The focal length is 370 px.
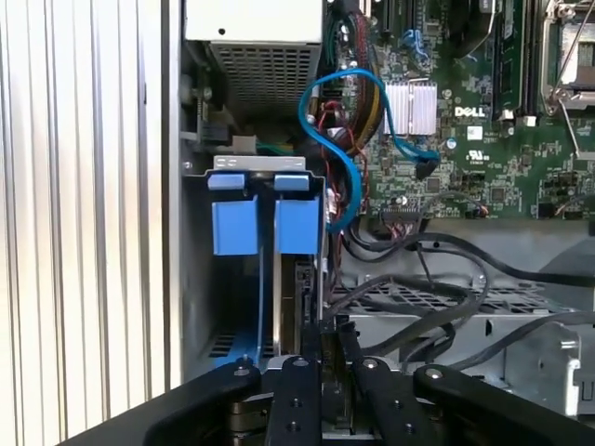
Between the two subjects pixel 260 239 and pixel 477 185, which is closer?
pixel 260 239

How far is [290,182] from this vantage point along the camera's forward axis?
0.17 metres

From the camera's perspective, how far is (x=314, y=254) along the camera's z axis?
0.19m

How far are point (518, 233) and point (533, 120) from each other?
102 mm

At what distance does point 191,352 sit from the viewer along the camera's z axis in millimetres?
197

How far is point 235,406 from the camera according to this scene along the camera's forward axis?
0.10 meters

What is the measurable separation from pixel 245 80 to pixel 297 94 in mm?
39

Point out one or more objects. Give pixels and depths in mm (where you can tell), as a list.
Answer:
- blue carrier rail (261, 317): 216 mm
- blue cable (303, 110)
- black disk wire (429, 322)

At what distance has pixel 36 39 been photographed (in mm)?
319

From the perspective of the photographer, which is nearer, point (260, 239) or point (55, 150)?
point (260, 239)

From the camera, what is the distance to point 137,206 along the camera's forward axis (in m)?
0.33

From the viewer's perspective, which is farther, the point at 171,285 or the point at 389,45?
the point at 389,45

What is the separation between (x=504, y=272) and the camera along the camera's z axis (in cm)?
31.7

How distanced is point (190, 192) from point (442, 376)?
133mm

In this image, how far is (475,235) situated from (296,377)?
0.29 metres

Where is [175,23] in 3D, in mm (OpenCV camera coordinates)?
(-54, -90, 161)

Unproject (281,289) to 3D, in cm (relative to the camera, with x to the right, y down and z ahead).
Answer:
(-0.8, 3.1, 18.6)

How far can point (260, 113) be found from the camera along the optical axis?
0.29 m
